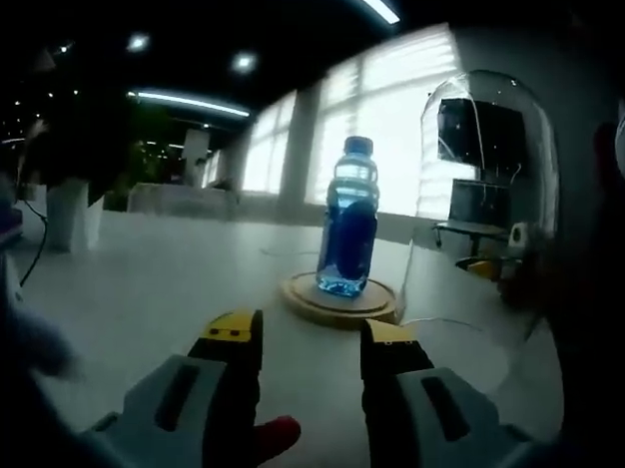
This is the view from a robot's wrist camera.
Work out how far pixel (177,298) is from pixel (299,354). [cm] 17.4 centimeters
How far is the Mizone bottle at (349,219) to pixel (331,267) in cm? 6.8 centimeters
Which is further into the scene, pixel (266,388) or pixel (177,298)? pixel (177,298)
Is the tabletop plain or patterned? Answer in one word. Plain
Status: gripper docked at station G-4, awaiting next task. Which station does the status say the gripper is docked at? Station G-4
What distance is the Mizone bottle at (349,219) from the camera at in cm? 25.4 centimeters
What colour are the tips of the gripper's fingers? The fingertips are yellow.
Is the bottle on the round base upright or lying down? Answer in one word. Upright
